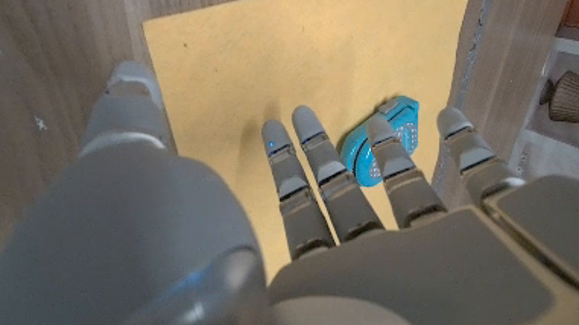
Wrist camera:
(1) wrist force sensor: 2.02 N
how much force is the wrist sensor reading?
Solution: the wrist force sensor reads 2.02 N.
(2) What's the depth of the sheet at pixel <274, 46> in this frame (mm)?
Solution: 210
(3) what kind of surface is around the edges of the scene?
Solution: it looks like a greyish-brown wood-grain surface.
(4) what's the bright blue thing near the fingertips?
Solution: it's a small blue object with pale dotted patches on it, but i can't tell exactly what it is.
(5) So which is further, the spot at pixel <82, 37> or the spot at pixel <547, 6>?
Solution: spot at pixel <547, 6>
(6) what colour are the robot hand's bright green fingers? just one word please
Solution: grey
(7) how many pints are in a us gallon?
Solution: 8 pints
